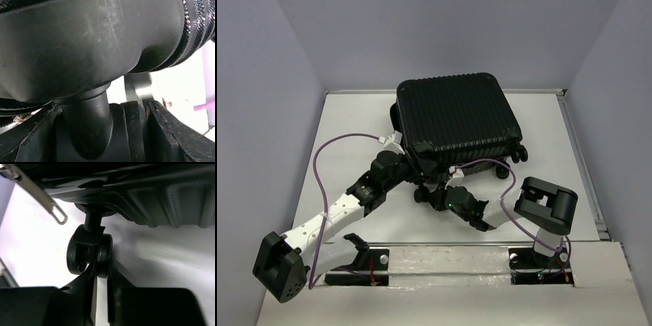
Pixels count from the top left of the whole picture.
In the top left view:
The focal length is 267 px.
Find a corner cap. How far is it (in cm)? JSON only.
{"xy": [66, 52], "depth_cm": 6.7}
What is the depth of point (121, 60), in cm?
7.7
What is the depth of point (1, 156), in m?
0.075
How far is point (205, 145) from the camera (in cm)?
8.3
